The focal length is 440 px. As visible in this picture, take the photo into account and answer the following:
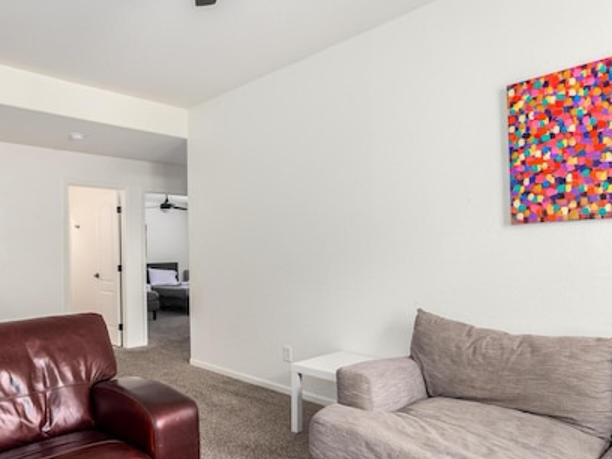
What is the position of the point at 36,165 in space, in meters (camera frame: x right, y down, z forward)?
(-2.95, -0.70, 4.58)

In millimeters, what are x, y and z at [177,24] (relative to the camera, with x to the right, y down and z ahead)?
(-843, -1318, 2890)

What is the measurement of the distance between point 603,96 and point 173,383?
3522mm

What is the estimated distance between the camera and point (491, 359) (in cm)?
223

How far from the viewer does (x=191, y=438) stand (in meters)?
1.63

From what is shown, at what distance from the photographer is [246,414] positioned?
3056 mm

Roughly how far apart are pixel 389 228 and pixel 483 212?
579 mm

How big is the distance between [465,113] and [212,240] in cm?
249

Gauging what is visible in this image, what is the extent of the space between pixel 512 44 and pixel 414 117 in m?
0.60

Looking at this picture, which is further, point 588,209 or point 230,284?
point 230,284

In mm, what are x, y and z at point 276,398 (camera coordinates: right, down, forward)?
(-241, 1342, 3438)

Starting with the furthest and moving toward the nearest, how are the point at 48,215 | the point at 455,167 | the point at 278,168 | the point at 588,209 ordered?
the point at 48,215 → the point at 278,168 → the point at 455,167 → the point at 588,209

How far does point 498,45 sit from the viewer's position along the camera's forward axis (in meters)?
2.64

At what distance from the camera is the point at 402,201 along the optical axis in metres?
2.95

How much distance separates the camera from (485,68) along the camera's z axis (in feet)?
8.78

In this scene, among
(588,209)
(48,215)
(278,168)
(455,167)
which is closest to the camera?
(588,209)

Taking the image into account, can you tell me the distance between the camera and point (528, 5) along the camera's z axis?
2.56m

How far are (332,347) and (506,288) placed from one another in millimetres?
1253

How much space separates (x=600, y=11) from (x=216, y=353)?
3620 millimetres

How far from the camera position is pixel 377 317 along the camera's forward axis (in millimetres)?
3030

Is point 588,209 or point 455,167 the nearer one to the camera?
point 588,209

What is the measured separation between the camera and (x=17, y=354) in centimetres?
174

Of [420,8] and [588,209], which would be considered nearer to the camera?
[588,209]
